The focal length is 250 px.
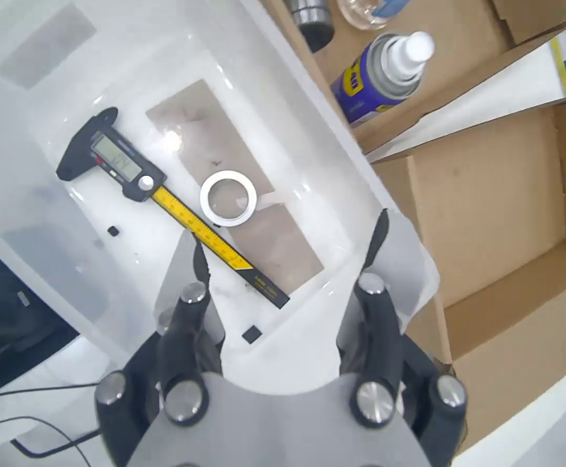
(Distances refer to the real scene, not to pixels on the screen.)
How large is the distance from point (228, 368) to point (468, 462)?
448mm

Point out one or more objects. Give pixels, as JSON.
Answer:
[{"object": "ring", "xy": [228, 196]}]

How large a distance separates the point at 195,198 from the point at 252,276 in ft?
0.30

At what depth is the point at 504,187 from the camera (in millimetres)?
307

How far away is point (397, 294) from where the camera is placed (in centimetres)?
8.7

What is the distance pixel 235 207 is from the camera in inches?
9.34

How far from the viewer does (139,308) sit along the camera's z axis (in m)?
0.23

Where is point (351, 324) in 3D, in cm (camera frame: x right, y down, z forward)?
(2.3, 2.9, 8.2)

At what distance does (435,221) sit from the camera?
0.29 meters

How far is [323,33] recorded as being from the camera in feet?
0.65

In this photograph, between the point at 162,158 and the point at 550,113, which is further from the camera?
the point at 550,113

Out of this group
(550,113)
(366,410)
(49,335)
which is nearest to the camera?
(366,410)

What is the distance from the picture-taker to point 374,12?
8.20 inches

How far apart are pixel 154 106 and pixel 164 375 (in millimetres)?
223

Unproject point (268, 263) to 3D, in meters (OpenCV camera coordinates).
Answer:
(-0.014, 0.029, 0.252)

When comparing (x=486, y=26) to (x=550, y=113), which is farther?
(x=550, y=113)

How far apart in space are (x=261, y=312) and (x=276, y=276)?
0.137ft

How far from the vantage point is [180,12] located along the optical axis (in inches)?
8.09
